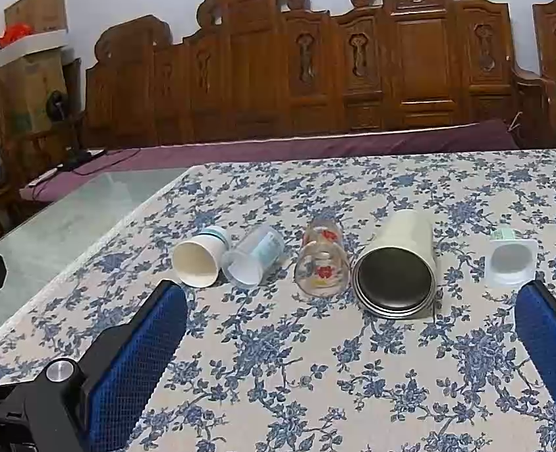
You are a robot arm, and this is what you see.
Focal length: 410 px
Seen from the camera, the small white-and-green cup at pixel (512, 259) lies at a depth of 41 centimeters.
The estimated depth of the white paper cup at pixel (199, 259) from the camera is 55 centimeters.
The depth of point (46, 5) is 182 centimeters.
The straight-line distance between point (28, 86) and point (46, 5) is 53 centimeters.
